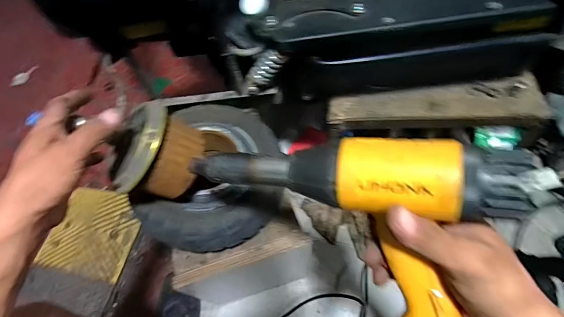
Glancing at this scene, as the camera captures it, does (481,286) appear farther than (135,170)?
No

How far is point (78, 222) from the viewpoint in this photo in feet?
2.945

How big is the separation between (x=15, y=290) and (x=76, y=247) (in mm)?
691

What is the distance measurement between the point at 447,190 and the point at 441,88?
0.426 m

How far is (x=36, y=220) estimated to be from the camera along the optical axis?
0.268 m

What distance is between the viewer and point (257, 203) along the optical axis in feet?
1.520

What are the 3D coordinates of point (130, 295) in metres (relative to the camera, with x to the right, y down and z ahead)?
(-0.402, 0.364, 0.795)

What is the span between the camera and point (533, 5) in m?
0.434

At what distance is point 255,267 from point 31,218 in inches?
22.84

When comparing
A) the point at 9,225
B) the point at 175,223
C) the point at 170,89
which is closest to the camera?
the point at 9,225

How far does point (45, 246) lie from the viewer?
2.857 ft

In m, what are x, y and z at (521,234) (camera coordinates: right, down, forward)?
(0.574, 0.184, 0.791)

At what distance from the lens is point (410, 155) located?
233 mm

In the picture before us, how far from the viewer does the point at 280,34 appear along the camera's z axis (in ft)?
1.494

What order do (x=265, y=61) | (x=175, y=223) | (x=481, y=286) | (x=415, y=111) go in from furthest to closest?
1. (x=415, y=111)
2. (x=265, y=61)
3. (x=175, y=223)
4. (x=481, y=286)

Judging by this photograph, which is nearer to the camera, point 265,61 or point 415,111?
point 265,61

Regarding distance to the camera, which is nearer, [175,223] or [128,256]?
[175,223]

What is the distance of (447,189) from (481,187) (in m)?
0.019

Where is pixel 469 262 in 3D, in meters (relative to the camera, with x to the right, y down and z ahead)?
(0.124, 0.069, 0.216)

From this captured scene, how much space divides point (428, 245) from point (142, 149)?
0.952ft

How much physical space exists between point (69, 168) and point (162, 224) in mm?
165

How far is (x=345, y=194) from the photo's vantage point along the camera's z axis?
0.797 ft

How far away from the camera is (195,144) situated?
386 millimetres
